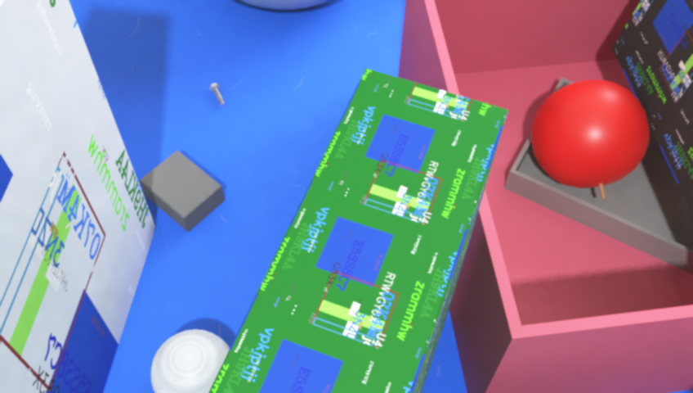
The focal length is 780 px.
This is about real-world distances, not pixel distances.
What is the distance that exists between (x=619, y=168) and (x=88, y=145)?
31.2 cm

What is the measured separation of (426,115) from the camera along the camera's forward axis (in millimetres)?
309

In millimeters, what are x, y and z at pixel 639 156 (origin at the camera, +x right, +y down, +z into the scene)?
(183, -25, 490)

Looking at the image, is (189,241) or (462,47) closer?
(189,241)

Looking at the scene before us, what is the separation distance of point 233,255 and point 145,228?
0.058m

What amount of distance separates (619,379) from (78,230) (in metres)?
0.296

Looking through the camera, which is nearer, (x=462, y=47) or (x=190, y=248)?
(x=190, y=248)

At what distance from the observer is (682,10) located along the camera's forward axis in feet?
1.521

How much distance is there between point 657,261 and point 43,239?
0.371 metres

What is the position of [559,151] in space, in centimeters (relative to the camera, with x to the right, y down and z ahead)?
(13.2, -2.8, 48.8)

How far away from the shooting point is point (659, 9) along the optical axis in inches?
19.11

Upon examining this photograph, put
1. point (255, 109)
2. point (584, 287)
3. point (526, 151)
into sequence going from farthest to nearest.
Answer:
point (255, 109) > point (526, 151) > point (584, 287)

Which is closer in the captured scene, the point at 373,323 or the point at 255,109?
the point at 373,323

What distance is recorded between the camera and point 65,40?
35.0 centimetres

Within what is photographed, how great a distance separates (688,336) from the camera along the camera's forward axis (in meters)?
0.382

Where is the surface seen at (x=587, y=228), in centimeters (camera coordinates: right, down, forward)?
(15.9, 2.1, 51.9)

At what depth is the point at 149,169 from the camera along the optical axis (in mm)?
543

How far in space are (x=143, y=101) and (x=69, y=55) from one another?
8.69 inches

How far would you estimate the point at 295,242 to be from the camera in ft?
0.912

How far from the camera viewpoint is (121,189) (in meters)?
0.444

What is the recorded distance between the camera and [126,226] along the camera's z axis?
46.0cm

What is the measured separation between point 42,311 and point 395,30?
1.183ft

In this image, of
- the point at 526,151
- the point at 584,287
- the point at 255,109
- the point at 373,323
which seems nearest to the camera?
the point at 373,323
